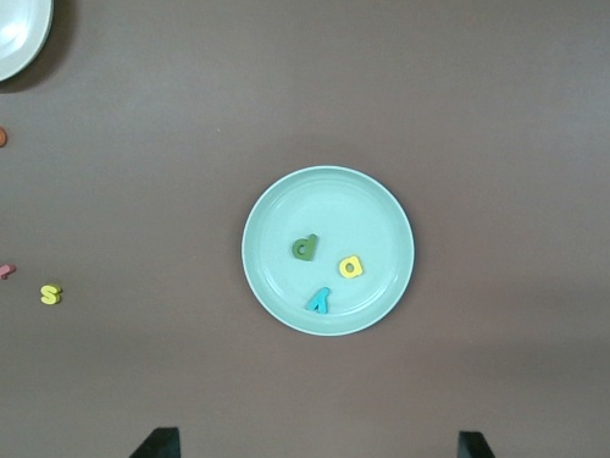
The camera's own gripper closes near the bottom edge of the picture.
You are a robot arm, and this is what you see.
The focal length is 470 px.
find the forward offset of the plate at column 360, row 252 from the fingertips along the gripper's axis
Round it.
Approximately 41cm.

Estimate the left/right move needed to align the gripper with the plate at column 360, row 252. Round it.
2cm to the right.

